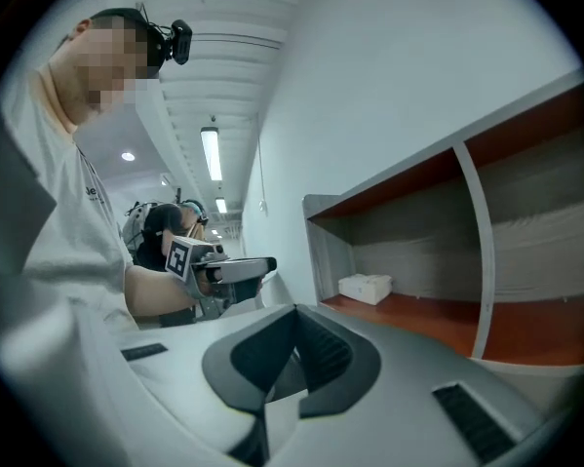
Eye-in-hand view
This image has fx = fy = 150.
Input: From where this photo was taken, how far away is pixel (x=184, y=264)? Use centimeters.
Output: 21.1 cm
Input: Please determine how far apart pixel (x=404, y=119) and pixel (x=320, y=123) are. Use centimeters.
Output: 33.3 cm
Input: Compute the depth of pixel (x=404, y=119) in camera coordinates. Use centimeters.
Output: 19.9 cm
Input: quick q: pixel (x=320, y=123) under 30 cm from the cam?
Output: No
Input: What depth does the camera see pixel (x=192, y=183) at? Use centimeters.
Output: 243.9 cm
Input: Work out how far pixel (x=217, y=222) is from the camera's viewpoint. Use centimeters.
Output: 458.7 cm
